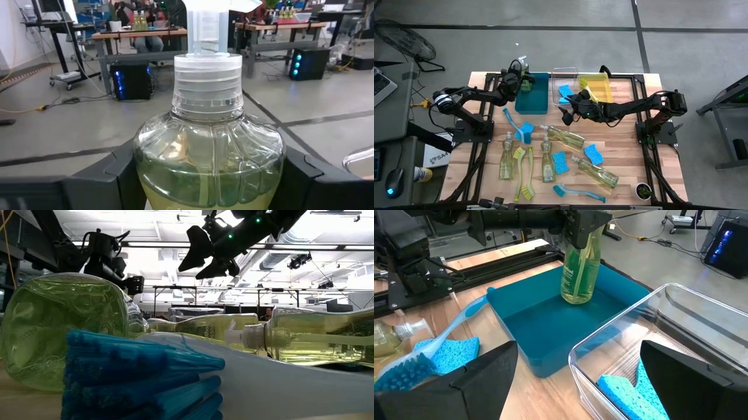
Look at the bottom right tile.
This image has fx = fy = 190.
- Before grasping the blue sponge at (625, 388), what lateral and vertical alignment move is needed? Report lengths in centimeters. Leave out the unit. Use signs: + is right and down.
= [+6.6, +11.2]
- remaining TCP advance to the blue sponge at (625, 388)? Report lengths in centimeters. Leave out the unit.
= 9.2
